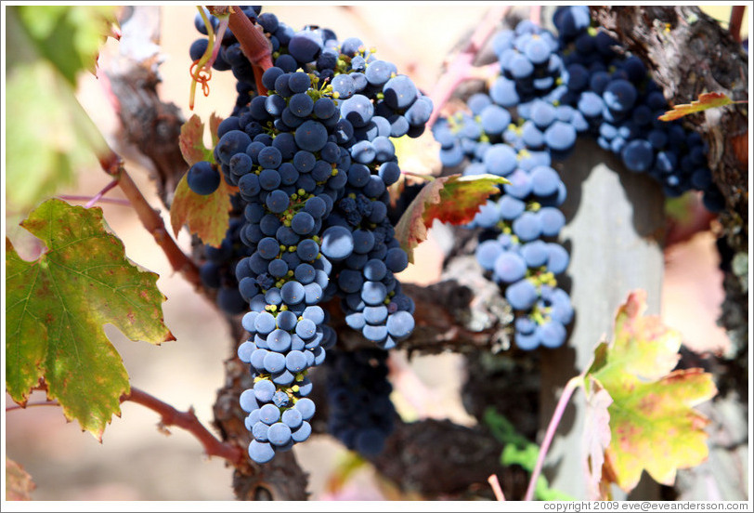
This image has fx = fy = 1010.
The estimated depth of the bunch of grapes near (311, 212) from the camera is four hundred thirty-five millimetres.
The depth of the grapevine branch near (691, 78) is five hundred fifty-one millimetres.
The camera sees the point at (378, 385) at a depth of six hundred fifty-three millimetres.
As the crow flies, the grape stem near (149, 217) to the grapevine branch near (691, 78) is three hundred two millimetres.
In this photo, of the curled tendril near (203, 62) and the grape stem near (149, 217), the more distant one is the grape stem.
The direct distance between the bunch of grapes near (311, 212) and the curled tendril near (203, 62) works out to eighty-three millimetres.
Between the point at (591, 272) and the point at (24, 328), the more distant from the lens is the point at (591, 272).
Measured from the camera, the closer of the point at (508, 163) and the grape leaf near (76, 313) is the grape leaf near (76, 313).
